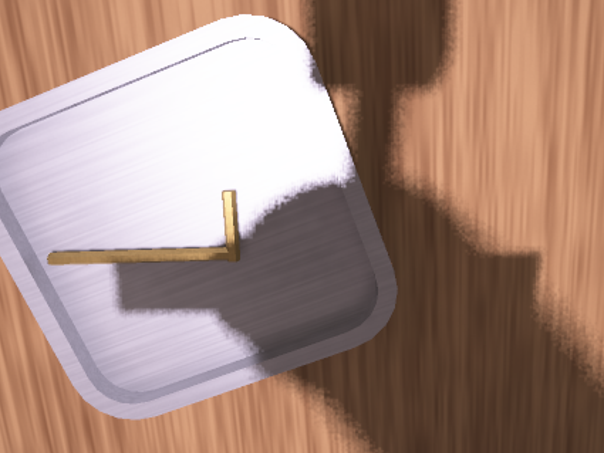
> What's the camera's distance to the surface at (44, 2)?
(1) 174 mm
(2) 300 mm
1
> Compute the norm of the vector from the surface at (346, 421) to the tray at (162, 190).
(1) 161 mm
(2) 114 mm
2
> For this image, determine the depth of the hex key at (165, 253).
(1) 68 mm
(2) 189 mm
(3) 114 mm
2
